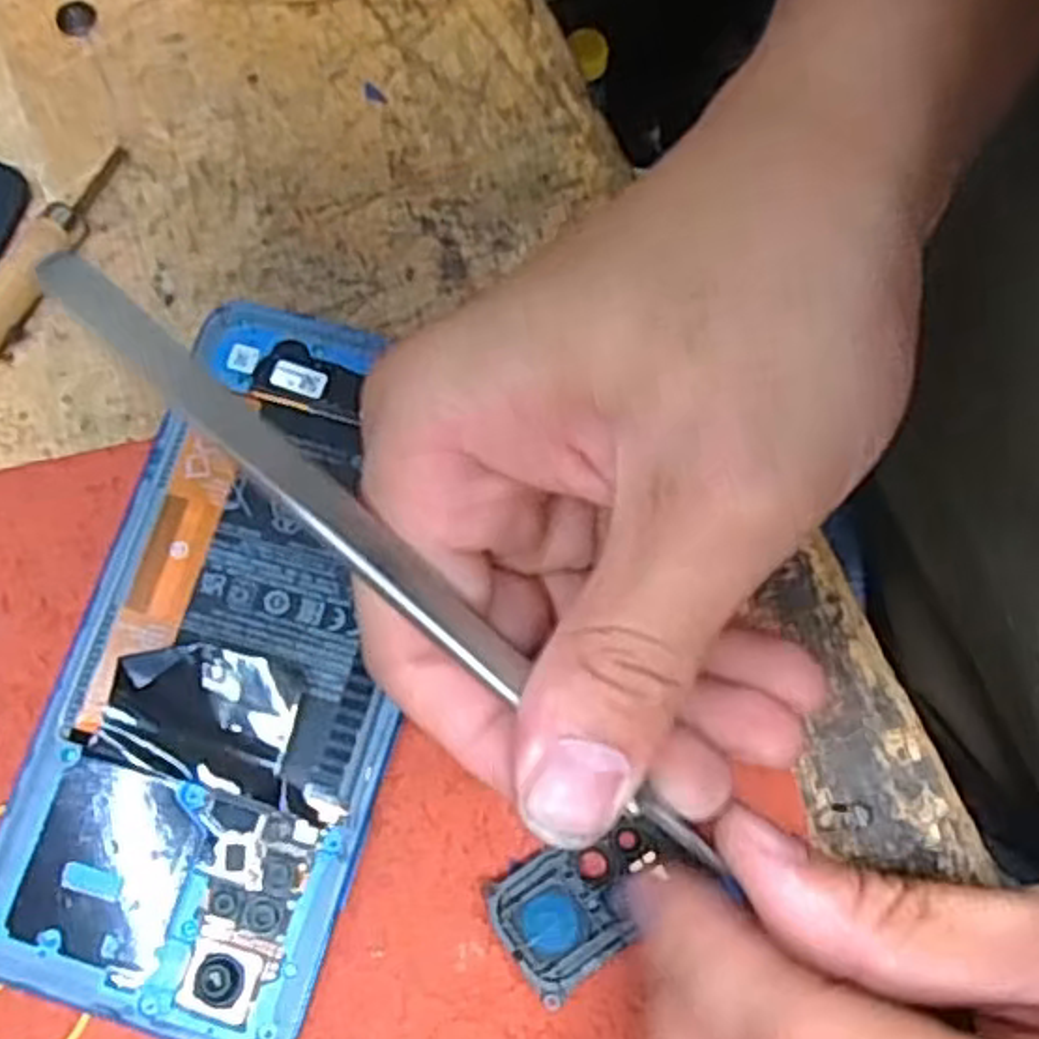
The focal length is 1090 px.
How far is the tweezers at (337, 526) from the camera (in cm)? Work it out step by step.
Edge pixels: (44, 259), (722, 866)
Physical span across the line of sight ~ 14.8 cm
Span in the image = sqrt((722 - 44)**2 + (866 - 259)**2) = 910 px
Depth = focal length * physical span / span in the image = 1090 * 14.8 / 910 = 17.7 cm
